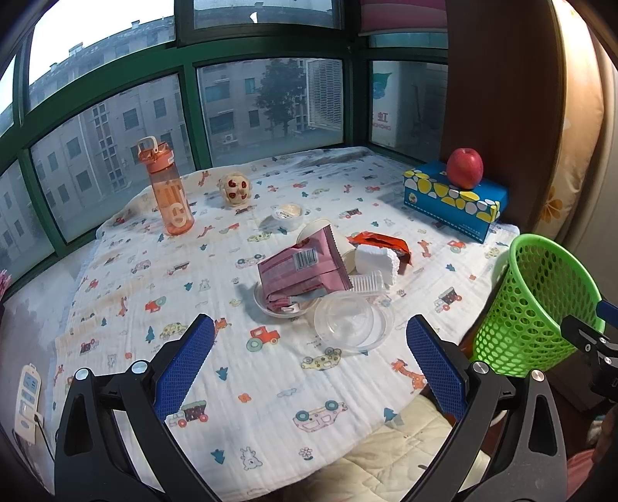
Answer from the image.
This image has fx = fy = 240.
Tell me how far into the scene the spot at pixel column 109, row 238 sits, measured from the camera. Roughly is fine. Roughly 50 centimeters
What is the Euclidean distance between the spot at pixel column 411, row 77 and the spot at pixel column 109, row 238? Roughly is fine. Roughly 137 centimeters
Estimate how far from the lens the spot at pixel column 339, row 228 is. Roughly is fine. Roughly 47 centimeters
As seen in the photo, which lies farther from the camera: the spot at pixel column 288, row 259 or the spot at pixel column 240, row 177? The spot at pixel column 240, row 177
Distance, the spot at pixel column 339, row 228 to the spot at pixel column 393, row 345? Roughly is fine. Roughly 27 centimeters
